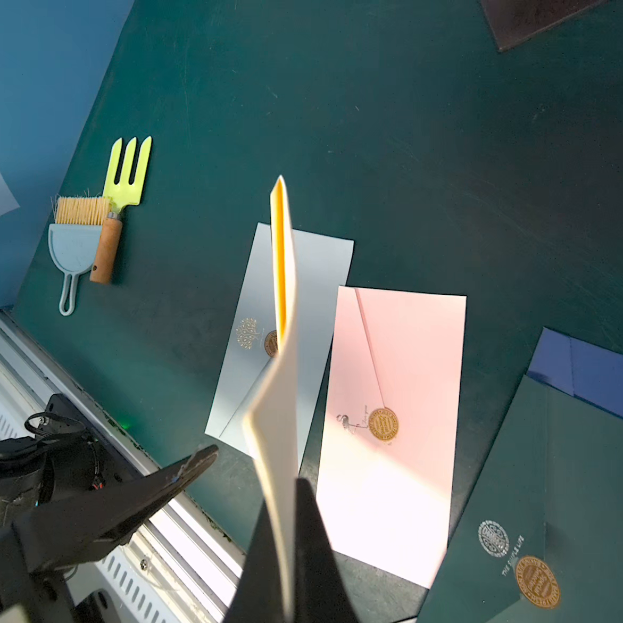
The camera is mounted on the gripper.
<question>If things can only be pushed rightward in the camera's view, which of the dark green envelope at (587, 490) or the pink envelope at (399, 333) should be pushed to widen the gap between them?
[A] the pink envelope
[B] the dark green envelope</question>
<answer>B</answer>
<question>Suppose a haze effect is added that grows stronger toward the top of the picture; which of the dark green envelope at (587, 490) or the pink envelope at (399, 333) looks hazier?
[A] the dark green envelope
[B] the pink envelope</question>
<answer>B</answer>
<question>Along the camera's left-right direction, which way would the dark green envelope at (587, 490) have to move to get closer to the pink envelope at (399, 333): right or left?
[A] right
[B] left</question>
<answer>B</answer>
